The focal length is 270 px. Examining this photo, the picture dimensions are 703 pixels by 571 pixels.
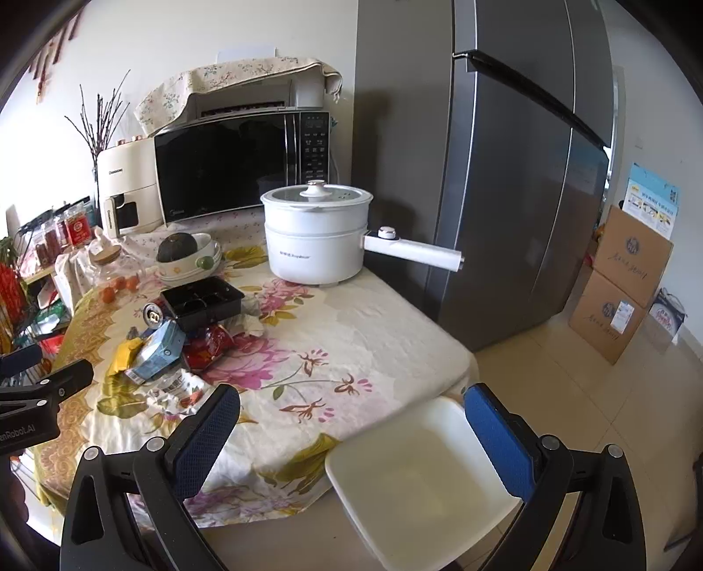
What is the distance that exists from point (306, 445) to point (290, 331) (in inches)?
8.16

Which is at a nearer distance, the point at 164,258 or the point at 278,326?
the point at 278,326

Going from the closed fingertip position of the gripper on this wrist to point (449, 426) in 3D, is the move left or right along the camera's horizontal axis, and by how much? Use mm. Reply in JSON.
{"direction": "right", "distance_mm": 157}

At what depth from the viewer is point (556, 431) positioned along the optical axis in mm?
570

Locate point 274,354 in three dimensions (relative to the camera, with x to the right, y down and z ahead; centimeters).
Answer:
(-12.0, 6.9, 39.5)

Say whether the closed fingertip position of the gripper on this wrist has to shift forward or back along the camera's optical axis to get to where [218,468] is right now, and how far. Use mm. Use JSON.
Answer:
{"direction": "forward", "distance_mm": 111}

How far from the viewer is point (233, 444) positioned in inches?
10.37

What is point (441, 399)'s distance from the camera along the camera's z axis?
0.39 metres

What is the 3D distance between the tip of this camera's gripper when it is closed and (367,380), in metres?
0.24

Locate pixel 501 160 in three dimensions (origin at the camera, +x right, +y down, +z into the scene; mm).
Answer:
(304, -304, 435)

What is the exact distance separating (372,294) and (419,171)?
31.8cm

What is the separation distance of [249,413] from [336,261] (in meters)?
0.33

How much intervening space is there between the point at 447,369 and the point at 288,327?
267 millimetres

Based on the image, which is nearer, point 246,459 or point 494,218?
point 246,459

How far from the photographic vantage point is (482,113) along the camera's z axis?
36.1 centimetres

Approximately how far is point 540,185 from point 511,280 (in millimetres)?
282

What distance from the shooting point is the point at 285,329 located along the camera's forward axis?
44.3 centimetres

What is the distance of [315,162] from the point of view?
613 mm

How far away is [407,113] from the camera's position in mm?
533

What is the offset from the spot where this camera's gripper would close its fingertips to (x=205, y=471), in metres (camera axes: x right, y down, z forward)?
(-0.053, 0.020, -0.057)

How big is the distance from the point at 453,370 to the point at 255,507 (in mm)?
361

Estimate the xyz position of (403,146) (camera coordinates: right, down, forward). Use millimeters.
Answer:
(127, -414, 596)

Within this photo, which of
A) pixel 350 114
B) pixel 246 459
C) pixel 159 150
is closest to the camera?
pixel 246 459

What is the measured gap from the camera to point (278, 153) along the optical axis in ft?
1.87

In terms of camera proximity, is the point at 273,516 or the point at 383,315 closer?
the point at 273,516

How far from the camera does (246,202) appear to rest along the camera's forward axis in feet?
2.04

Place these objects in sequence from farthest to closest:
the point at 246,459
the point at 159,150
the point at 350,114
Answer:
1. the point at 350,114
2. the point at 159,150
3. the point at 246,459
